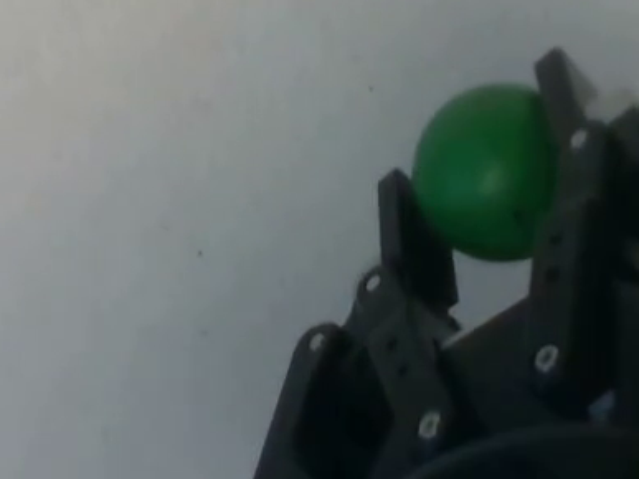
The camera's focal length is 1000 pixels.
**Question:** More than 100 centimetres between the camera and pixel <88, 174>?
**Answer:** no

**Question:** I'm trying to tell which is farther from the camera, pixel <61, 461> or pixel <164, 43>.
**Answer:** pixel <61, 461>

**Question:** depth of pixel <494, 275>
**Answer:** 45.7 centimetres

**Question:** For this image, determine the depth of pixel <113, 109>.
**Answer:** 43.0 centimetres

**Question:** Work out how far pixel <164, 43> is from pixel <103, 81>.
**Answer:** 3.4 centimetres

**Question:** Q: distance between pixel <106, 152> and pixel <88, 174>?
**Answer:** 1.7 centimetres

